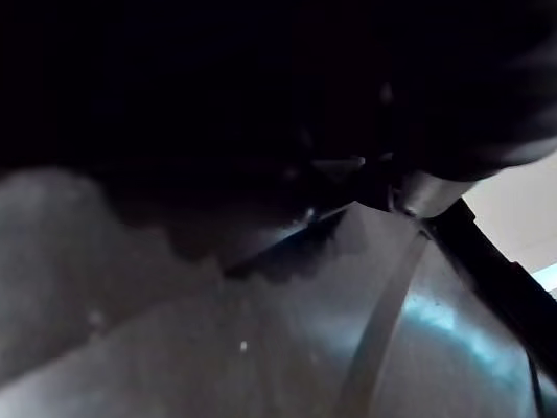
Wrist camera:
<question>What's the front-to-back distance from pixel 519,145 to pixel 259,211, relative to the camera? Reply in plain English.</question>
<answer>The camera's distance to pixel 259,211 is greater than its distance to pixel 519,145 by 2.8 cm.</answer>
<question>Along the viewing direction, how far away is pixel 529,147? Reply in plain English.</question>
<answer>As far as I can tell, pixel 529,147 is 7.1 cm from the camera.</answer>
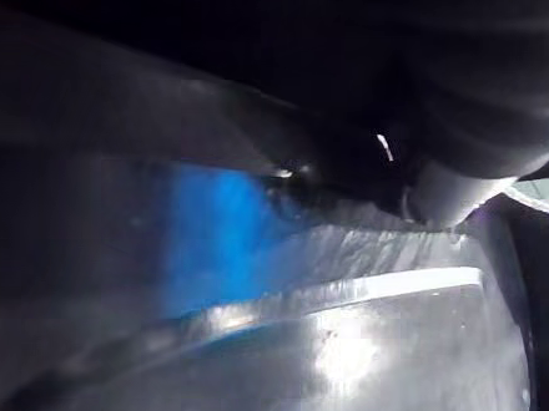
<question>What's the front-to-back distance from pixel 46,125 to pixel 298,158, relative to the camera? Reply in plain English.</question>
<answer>The camera's distance to pixel 298,158 is greater than its distance to pixel 46,125 by 2.9 cm.</answer>
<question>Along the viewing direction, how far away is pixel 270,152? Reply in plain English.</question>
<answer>As far as I can tell, pixel 270,152 is 10.1 cm from the camera.</answer>
